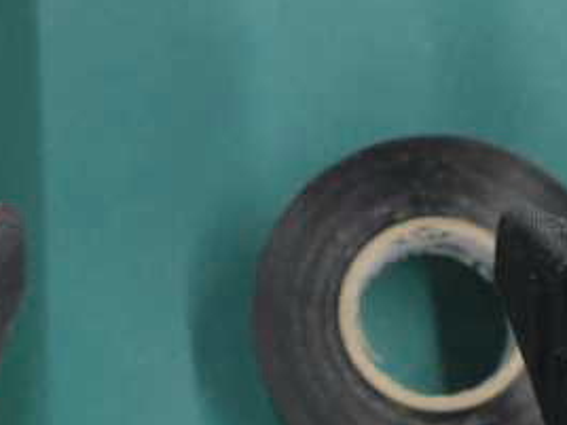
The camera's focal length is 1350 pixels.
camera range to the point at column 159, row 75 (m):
0.29
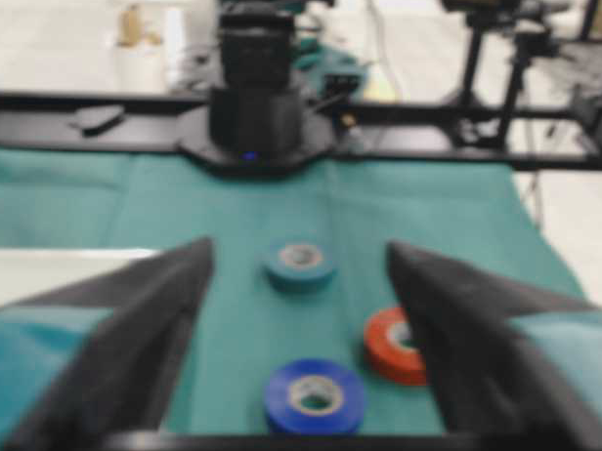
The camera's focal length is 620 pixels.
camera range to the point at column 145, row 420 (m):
0.12
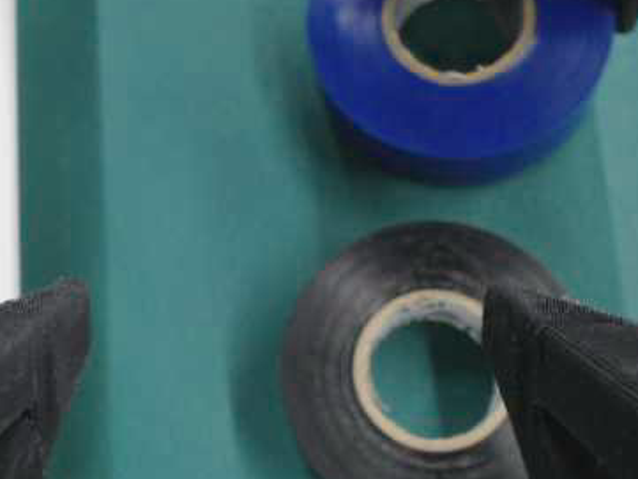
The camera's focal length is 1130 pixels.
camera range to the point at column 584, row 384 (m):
0.13
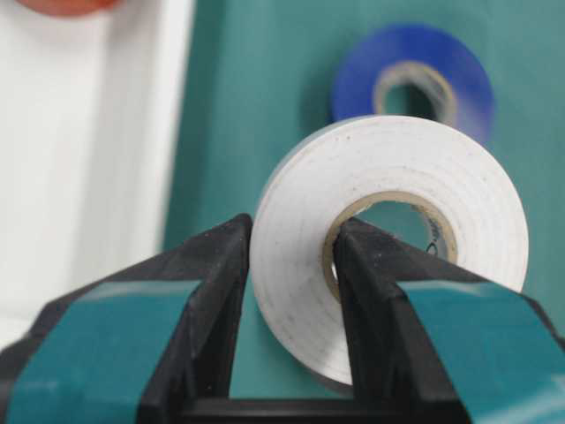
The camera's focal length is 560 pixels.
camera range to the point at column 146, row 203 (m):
0.22
